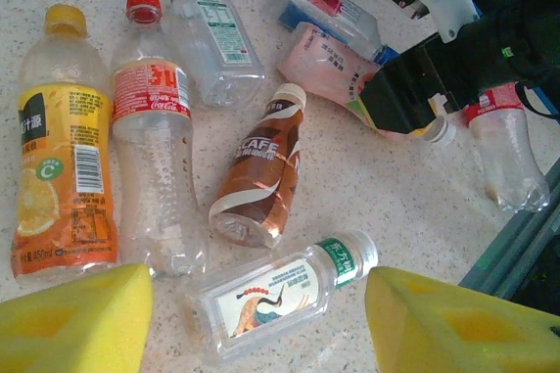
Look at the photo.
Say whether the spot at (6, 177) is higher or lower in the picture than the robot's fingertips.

Higher.

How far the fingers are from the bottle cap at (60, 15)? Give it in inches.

11.3in.

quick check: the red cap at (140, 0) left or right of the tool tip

Left.

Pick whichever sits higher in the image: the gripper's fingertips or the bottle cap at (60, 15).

The bottle cap at (60, 15).

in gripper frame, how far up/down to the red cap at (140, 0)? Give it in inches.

Up 1.4in.

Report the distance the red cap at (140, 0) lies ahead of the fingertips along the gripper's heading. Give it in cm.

28.2cm.

